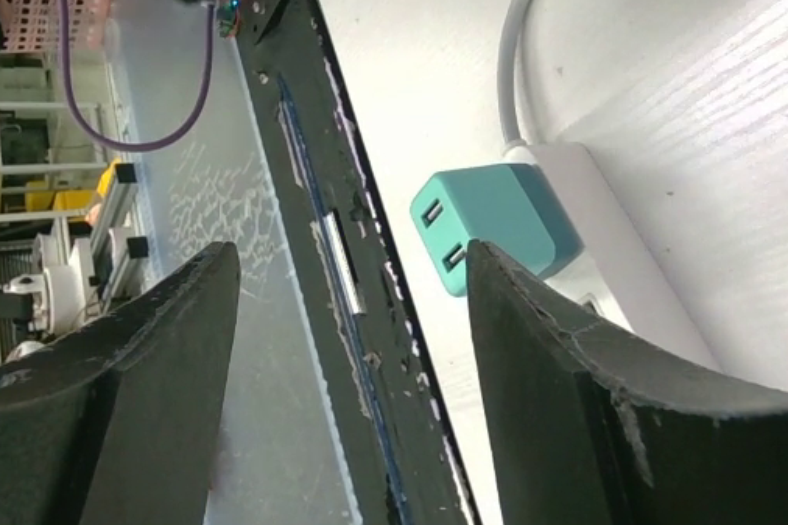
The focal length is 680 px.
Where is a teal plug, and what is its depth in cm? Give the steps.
Position in the image: (489, 204)
Opposite edges: (423, 240), (563, 209)
Apparent span = √((563 - 423)² + (240 - 209)²) = 143 px
Real span ≈ 5.2 cm
Depth = focal length × real span / apparent span = 680 × 5.2 / 143 = 24.7 cm
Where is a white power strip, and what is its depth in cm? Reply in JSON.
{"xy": [614, 274], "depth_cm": 23.3}
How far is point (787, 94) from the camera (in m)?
0.205
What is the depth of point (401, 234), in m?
0.387
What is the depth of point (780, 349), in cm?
21.0
